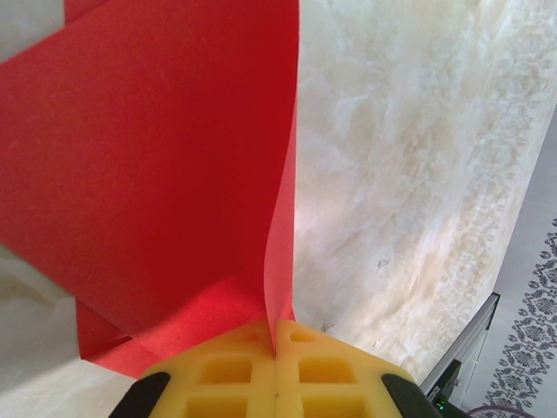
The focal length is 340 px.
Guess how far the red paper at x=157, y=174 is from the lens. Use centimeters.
8
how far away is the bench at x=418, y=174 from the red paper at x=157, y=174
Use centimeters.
16
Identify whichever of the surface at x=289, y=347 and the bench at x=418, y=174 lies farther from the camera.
bench at x=418, y=174
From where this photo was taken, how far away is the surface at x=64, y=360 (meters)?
0.08
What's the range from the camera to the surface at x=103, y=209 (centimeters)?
8
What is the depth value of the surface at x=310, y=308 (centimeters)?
16
